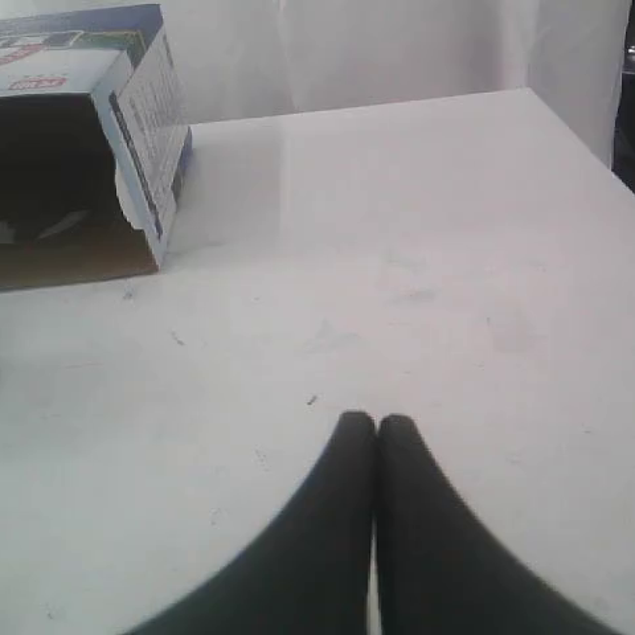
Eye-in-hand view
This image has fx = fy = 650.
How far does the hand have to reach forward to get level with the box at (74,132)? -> about 0.326 meters
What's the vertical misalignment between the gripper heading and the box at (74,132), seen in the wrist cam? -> up: 0.019 meters
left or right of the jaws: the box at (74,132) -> left
